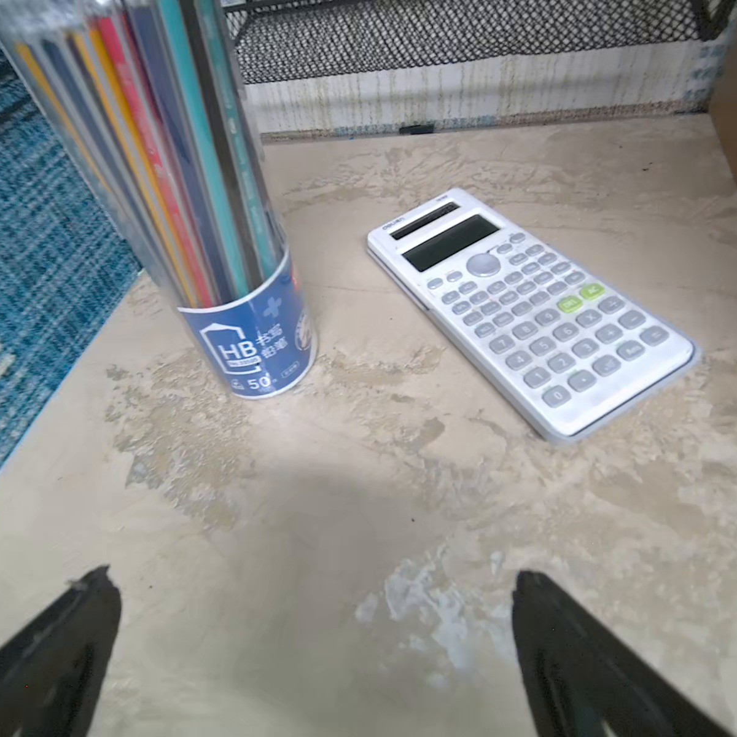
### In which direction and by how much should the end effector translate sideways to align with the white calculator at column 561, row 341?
Best guess: 11.5 cm right.

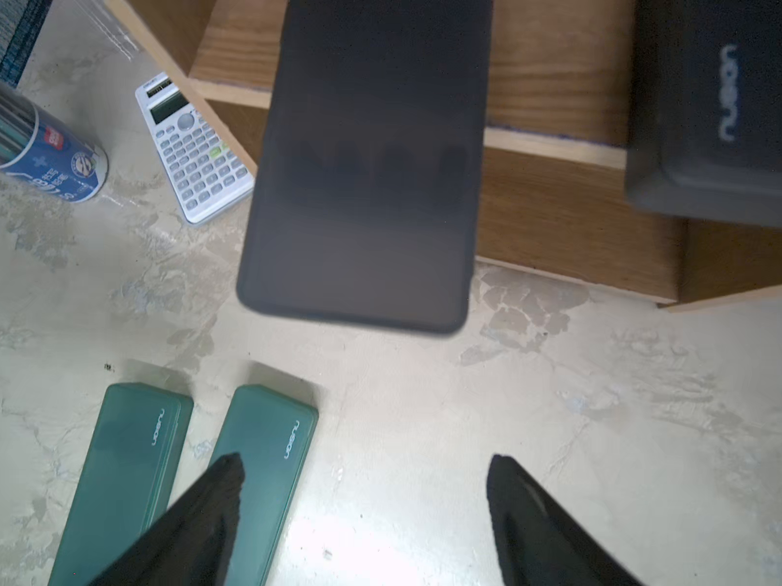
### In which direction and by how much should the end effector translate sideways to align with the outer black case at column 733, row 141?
Best guess: 9.7 cm right.

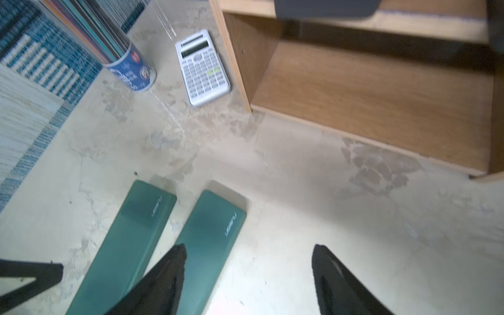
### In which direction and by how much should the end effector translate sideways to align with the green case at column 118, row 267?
Best guess: 18.1 cm left.

